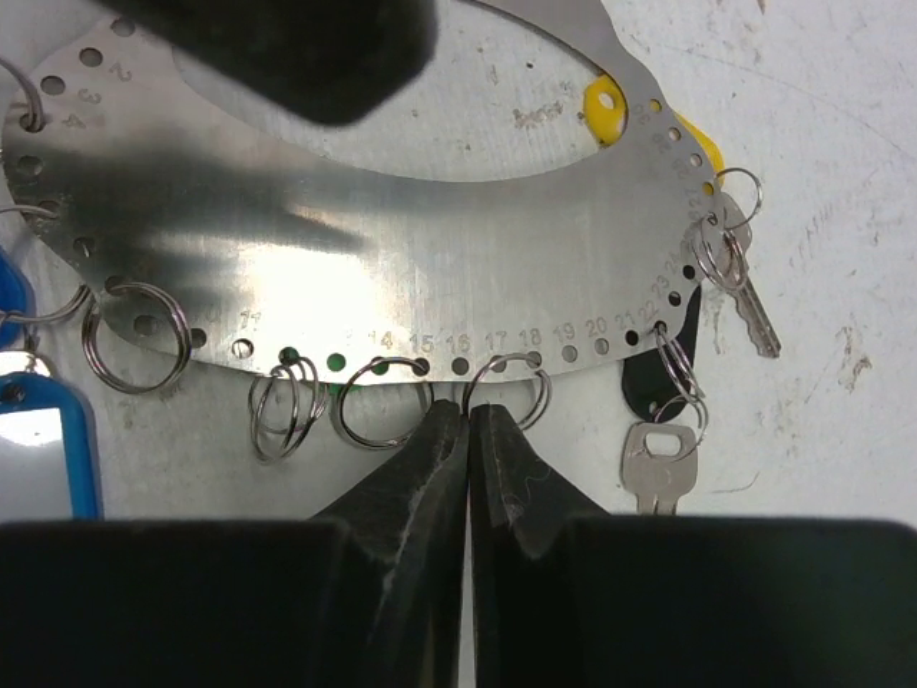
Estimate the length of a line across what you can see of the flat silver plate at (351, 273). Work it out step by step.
Real size ≈ 16.2 cm
Edges: (57, 207), (708, 183)
Apparent size = sqrt((708 - 57)^2 + (207 - 183)^2) = 651 px
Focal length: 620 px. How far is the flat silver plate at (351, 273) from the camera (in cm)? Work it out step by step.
Depth = focal length * real size / apparent size = 620 * 16.2 / 651 = 15.4 cm
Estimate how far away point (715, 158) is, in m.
0.18
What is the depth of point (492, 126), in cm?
16.3
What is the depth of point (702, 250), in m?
0.18
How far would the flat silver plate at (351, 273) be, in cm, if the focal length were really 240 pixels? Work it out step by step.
Depth = focal length * real size / apparent size = 240 * 16.2 / 651 = 6.0 cm
